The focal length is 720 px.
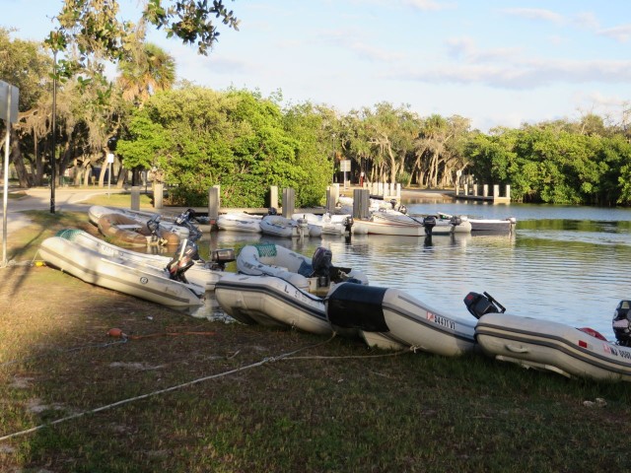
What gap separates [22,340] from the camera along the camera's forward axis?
8.46 meters

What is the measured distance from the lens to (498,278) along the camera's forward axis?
72.3 feet

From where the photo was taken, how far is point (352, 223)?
3600 centimetres

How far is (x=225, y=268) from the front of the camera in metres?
18.7

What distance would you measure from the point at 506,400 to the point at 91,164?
6890 cm

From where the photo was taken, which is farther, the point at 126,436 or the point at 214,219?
the point at 214,219

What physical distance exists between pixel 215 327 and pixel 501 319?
4.18m

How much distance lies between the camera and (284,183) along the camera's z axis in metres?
44.9

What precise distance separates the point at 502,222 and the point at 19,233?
2600cm

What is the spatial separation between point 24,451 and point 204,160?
3888 cm

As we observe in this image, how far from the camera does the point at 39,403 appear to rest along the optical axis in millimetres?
6109

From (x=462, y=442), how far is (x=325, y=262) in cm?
1058

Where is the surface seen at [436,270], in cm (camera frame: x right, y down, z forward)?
(390, 110, 2339)

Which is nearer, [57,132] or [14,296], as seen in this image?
[14,296]

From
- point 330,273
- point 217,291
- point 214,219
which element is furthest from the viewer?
point 214,219

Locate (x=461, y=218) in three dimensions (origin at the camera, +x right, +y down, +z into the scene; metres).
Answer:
(7.85, -0.98, 38.88)

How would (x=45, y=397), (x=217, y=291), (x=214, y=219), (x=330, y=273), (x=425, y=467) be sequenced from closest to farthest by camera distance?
(x=425, y=467)
(x=45, y=397)
(x=217, y=291)
(x=330, y=273)
(x=214, y=219)

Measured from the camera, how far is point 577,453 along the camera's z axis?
5383 millimetres

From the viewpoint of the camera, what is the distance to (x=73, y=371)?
7234 mm

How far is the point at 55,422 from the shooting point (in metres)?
5.59

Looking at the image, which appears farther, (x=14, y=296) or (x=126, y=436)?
(x=14, y=296)

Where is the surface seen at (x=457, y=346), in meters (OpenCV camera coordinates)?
(1.74, 1.34, 8.84)

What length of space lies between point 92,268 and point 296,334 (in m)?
5.88
